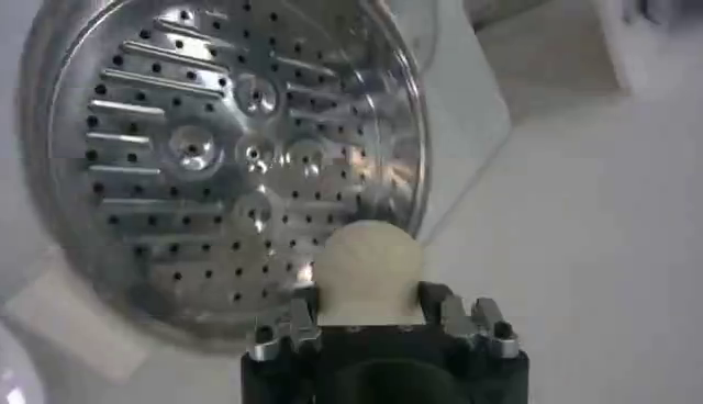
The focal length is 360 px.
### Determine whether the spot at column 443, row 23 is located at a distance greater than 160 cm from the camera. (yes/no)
No

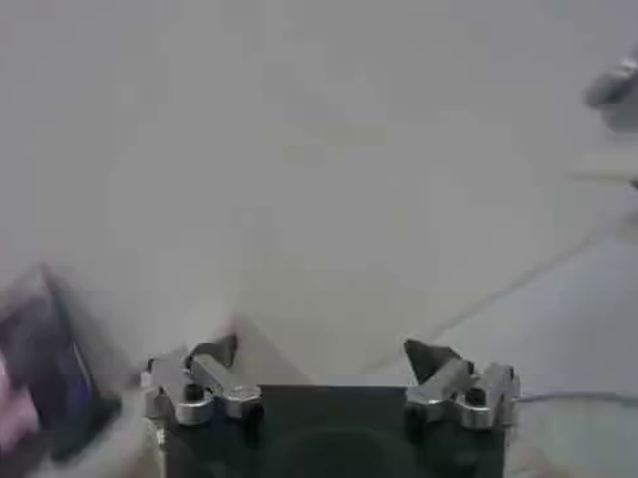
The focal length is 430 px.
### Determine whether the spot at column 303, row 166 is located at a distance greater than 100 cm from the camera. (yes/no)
No

